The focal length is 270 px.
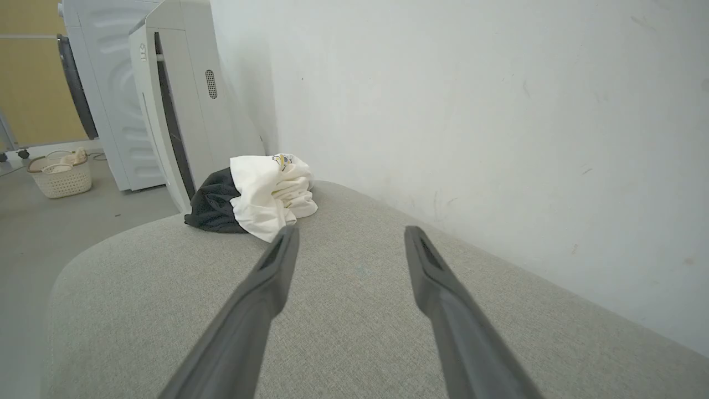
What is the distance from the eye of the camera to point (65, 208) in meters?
1.34

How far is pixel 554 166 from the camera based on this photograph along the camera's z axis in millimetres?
429

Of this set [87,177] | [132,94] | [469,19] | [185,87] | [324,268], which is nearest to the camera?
[324,268]

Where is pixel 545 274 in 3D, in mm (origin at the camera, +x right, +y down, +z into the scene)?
(343, 98, 484)

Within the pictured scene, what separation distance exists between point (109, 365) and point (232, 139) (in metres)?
0.90

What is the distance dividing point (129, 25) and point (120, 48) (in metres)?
0.11

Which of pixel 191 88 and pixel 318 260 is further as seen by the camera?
pixel 191 88

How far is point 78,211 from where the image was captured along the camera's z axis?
1.31 metres

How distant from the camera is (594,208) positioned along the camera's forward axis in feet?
1.33

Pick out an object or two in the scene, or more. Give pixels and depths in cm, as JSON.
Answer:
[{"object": "pale basket", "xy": [60, 176], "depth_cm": 139.1}, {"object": "garment", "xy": [255, 199], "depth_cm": 36.3}]

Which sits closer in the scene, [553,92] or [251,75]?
[553,92]

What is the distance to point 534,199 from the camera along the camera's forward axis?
466 mm

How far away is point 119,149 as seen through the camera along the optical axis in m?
1.35

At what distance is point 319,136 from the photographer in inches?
35.03

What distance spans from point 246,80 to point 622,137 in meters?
1.26

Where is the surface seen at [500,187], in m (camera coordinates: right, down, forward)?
(0.270, -0.060, 0.505)

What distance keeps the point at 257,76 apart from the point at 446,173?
2.976ft

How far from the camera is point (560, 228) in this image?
449 mm
